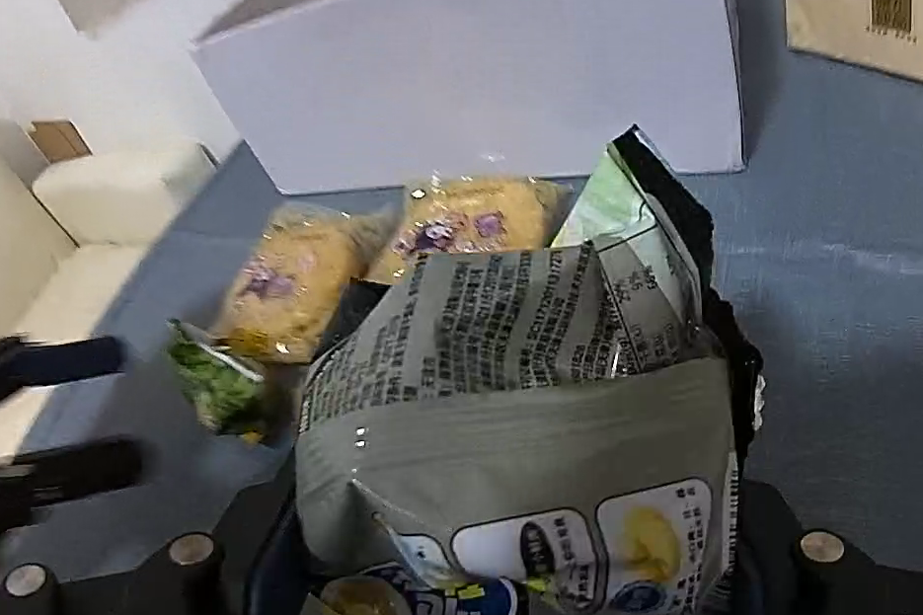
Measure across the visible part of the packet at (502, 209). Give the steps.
Real size ≈ 8.0 cm
Edge pixels: (393, 235), (562, 195)
Apparent size = √((562 − 393)² + (235 − 195)²) = 174 px
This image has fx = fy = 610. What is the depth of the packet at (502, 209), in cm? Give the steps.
Depth = focal length × real size ÷ apparent size = 610 × 8.0 ÷ 174 = 28.0 cm
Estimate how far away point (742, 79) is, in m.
0.31
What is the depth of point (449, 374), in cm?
8.4
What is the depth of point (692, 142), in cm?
25.6
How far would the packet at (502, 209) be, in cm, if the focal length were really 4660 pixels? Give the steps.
Depth = focal length × real size ÷ apparent size = 4660 × 8.0 ÷ 174 = 214.3 cm
